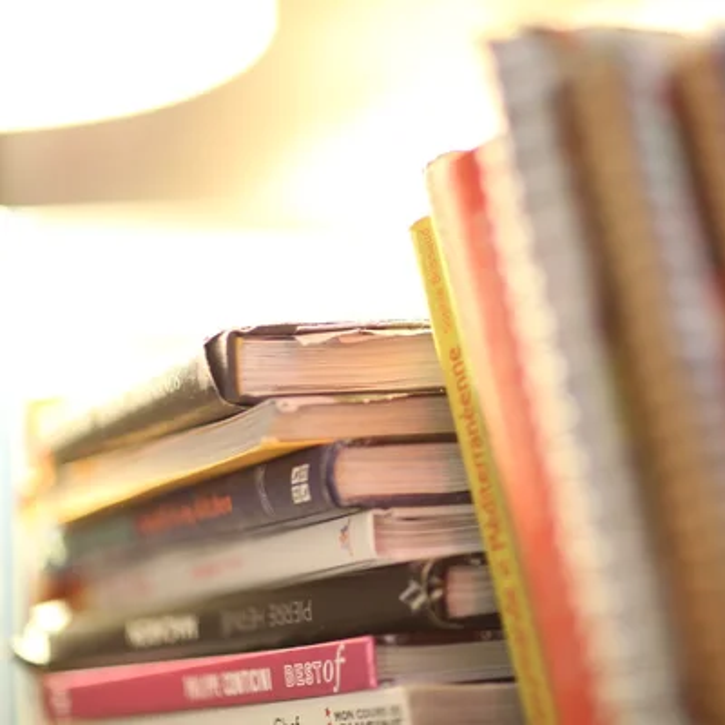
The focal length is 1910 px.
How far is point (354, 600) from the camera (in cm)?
92.4
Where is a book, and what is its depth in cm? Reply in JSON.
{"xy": [274, 675], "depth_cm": 93.6}
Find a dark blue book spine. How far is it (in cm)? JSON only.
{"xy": [212, 508], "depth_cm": 98.8}
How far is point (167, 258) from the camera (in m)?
1.14
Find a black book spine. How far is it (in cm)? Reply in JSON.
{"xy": [272, 618], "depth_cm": 96.1}
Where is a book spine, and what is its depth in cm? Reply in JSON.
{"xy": [510, 414], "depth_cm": 75.0}
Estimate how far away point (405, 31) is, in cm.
98.1
